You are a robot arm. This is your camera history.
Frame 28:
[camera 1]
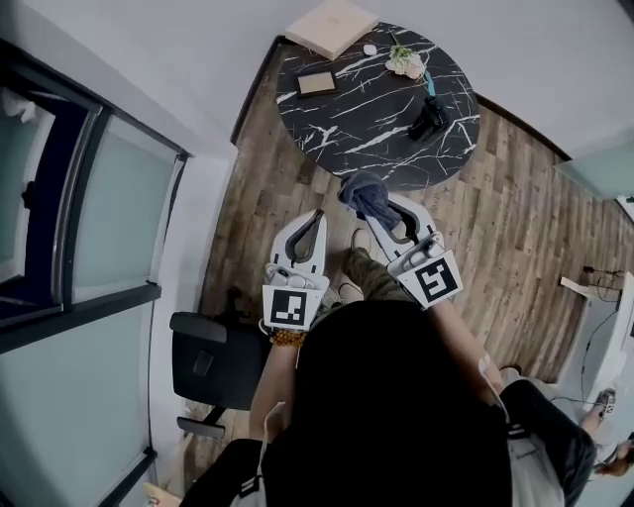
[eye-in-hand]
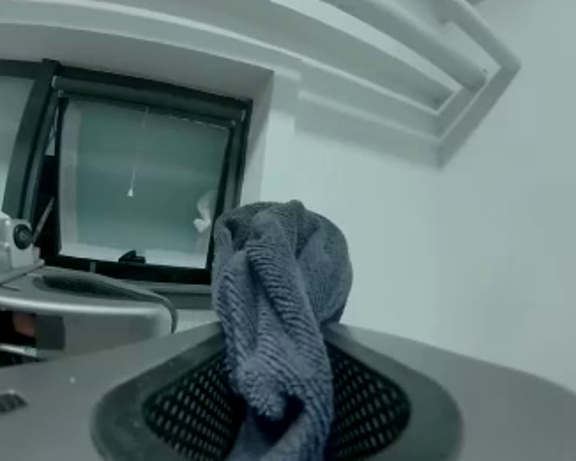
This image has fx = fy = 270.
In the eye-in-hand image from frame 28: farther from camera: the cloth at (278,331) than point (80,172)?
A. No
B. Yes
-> A
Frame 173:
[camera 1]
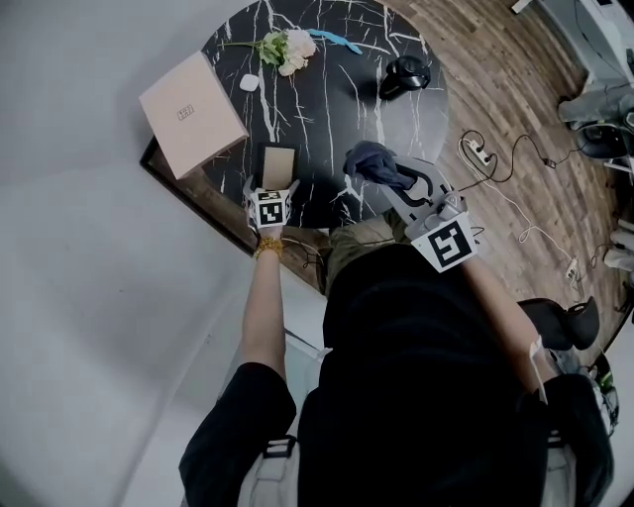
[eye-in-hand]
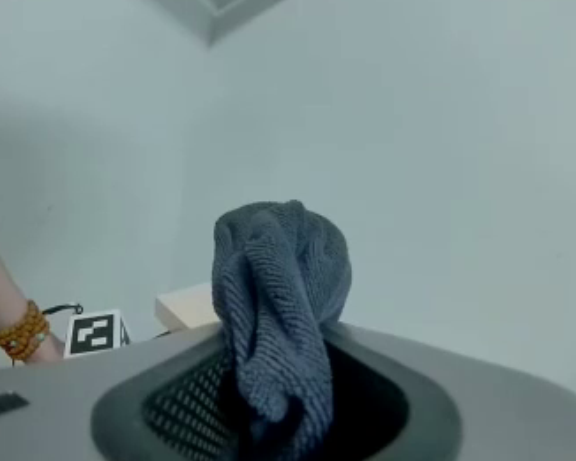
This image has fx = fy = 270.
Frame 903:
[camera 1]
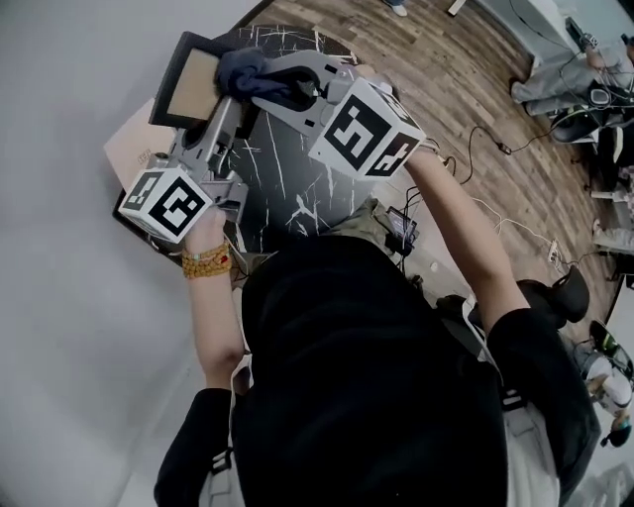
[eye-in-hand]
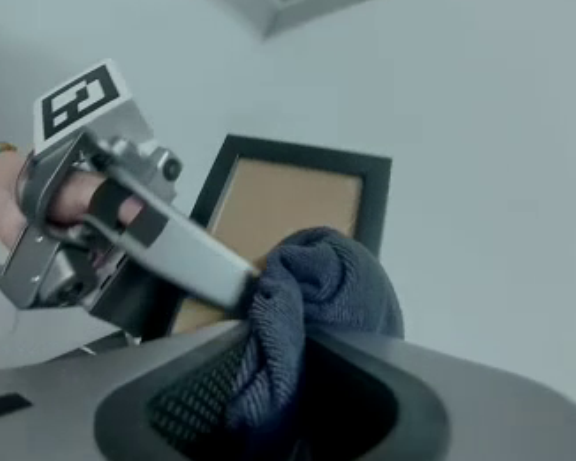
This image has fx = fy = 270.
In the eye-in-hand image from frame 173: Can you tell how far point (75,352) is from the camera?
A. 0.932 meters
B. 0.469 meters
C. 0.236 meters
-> C
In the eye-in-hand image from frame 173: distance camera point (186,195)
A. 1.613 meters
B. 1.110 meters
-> B
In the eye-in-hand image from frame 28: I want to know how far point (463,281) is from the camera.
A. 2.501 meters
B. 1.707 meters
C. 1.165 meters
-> C
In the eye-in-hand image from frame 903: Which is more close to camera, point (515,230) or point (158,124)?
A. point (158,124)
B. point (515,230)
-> B
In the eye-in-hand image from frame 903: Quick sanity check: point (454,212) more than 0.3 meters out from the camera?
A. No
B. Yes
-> B
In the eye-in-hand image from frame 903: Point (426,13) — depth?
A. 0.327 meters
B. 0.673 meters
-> B
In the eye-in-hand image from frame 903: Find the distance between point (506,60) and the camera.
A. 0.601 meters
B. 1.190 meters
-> A
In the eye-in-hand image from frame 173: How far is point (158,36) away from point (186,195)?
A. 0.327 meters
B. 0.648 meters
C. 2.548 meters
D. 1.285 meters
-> B
